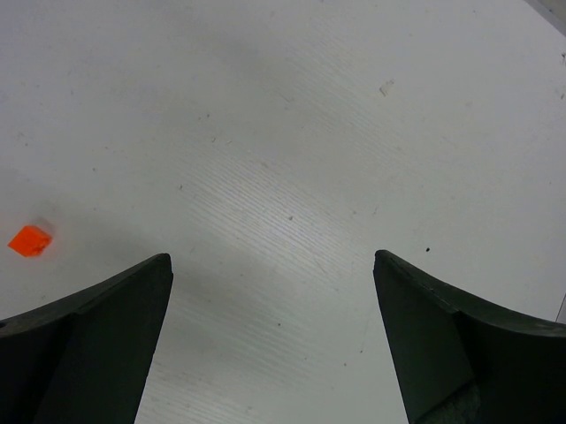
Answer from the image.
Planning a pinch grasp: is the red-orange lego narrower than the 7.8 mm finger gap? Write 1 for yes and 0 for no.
0
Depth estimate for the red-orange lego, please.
220 mm
